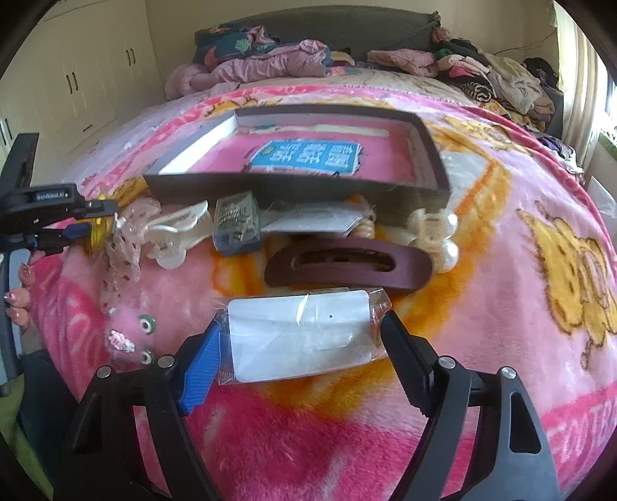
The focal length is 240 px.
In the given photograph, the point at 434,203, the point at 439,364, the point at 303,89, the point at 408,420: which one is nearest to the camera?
the point at 439,364

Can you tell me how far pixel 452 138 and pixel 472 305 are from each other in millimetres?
316

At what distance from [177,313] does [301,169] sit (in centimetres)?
18.0

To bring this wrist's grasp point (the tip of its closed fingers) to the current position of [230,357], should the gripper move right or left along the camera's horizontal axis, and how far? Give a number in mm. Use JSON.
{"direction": "left", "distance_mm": 37}

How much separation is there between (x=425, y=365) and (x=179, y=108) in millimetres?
1056

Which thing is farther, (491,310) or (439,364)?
(491,310)

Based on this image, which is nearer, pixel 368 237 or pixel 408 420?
pixel 408 420

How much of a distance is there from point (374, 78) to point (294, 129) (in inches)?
36.08

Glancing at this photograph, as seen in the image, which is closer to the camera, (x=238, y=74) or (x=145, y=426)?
(x=145, y=426)

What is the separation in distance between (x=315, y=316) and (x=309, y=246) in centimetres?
4.9

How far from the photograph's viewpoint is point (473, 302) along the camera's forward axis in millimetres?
126

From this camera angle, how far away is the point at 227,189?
19.2 centimetres

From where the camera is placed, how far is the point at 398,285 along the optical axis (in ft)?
0.399

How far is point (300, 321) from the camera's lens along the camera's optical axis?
111mm

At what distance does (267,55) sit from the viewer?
0.967 metres

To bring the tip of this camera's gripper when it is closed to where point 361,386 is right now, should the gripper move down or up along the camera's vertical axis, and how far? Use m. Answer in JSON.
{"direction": "down", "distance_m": 0.033}

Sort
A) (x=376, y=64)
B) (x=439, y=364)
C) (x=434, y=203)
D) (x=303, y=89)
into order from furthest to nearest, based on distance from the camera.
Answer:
(x=376, y=64)
(x=303, y=89)
(x=434, y=203)
(x=439, y=364)

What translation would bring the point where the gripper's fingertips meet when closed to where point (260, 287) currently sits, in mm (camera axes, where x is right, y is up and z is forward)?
(-31, 14, 26)

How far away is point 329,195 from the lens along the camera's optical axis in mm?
172

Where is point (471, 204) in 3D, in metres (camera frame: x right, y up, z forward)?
(0.160, 0.047, 0.185)

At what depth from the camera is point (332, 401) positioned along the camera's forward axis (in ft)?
0.343

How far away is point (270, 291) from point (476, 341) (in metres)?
0.137

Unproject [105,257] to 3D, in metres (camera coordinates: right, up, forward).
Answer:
(-0.168, -0.003, 0.145)

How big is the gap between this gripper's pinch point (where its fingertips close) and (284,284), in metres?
0.026

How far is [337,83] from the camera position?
2.538 ft

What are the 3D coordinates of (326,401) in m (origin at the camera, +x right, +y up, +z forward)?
(0.010, -0.077, 0.105)

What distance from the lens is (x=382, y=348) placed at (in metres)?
0.110
